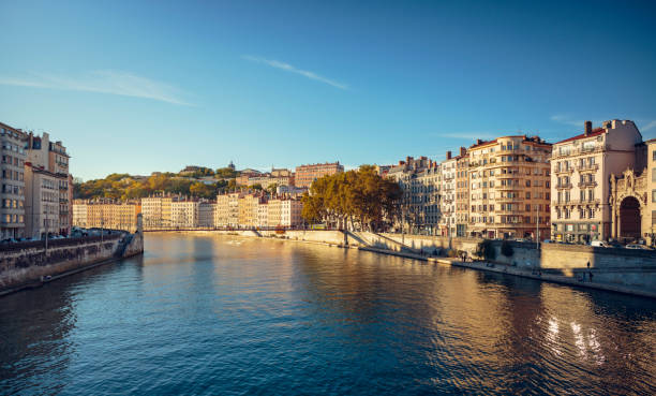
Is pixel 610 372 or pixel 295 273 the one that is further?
pixel 295 273

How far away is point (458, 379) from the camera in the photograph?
1024 inches

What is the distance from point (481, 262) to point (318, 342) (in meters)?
47.6

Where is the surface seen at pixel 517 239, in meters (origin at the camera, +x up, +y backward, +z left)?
(-7.54, -75.19, -34.13)

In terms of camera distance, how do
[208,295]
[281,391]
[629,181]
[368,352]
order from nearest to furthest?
[281,391] → [368,352] → [208,295] → [629,181]

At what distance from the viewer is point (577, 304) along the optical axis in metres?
43.1

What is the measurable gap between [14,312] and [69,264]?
2756cm

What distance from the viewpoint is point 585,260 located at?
53.8 metres

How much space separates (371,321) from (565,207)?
2011 inches

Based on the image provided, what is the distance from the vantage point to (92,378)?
26156 mm

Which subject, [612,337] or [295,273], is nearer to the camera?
[612,337]

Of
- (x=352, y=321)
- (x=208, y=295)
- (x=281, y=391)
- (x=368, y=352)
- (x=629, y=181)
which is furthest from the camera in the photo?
(x=629, y=181)

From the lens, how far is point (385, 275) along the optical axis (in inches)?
2549

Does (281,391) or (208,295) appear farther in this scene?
(208,295)

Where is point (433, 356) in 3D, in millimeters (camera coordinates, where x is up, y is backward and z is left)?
(-11337, -29781, -7545)

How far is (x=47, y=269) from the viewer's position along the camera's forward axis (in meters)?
57.7

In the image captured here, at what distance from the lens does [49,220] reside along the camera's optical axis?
75500 mm

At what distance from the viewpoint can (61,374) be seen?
26.6 m

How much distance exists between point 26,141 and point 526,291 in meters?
83.6

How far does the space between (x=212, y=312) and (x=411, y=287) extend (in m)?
25.5

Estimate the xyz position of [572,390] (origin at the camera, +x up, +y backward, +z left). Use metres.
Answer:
(-11.24, -24.42, -14.35)

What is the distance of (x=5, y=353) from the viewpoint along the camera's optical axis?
29.6m

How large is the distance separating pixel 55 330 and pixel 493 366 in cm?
3468
